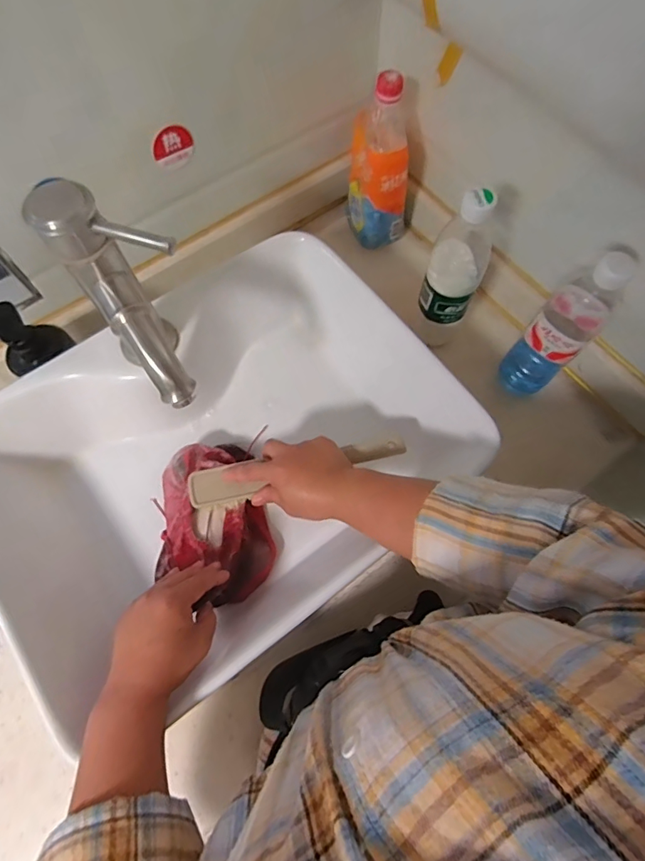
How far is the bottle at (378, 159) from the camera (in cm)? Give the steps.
Edges: (386, 69), (373, 249)
Real size ≈ 23.5 cm
Apparent size = √((386 − 373)² + (249 − 69)²) = 180 px
Focal length ≈ 460 px
Depth = focal length × real size / apparent size = 460 × 23.5 / 180 = 60.1 cm
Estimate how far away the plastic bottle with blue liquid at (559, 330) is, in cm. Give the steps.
Edges: (502, 386), (635, 254)
Real size ≈ 20.7 cm
Apparent size = √((635 − 502)² + (386 − 254)²) = 187 px
Depth = focal length × real size / apparent size = 460 × 20.7 / 187 = 50.9 cm
